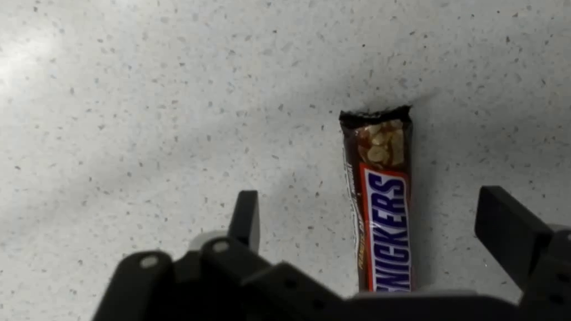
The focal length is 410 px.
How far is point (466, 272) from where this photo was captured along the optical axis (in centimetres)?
23.2

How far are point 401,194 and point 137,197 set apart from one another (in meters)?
0.137

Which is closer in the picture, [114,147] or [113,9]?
[113,9]

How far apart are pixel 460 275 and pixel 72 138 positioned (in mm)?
224

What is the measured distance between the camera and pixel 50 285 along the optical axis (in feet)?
0.772

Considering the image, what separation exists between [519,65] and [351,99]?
8.3 centimetres

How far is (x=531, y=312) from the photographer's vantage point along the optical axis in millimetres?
78

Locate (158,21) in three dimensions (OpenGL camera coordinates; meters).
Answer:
(-0.060, 0.066, -0.192)

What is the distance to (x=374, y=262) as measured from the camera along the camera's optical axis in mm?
205

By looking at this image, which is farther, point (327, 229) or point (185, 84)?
point (327, 229)

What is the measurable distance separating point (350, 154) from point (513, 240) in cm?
8.2

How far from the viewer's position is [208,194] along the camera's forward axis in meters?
0.218

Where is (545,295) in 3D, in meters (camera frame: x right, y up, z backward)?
(0.053, -0.028, -0.082)

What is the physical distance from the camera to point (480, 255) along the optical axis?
0.228m

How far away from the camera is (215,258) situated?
4.17 inches

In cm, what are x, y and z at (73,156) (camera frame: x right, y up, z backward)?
(-11.0, 0.2, -21.2)

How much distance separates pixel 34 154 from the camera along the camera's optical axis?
0.694 feet

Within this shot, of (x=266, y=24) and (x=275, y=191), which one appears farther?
(x=275, y=191)

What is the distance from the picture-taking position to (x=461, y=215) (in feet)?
0.724

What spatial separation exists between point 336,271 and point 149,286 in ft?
0.500

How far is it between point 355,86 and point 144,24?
0.105 metres
